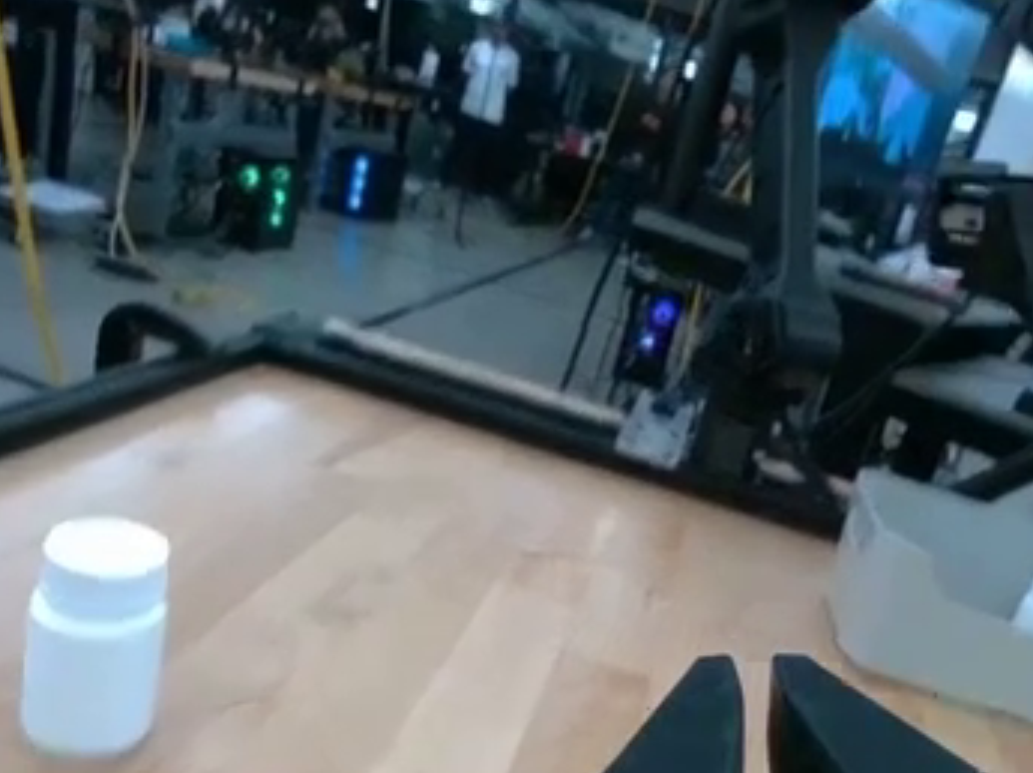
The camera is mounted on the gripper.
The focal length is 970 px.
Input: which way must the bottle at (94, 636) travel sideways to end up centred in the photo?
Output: right
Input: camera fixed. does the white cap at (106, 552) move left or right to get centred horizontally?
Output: right
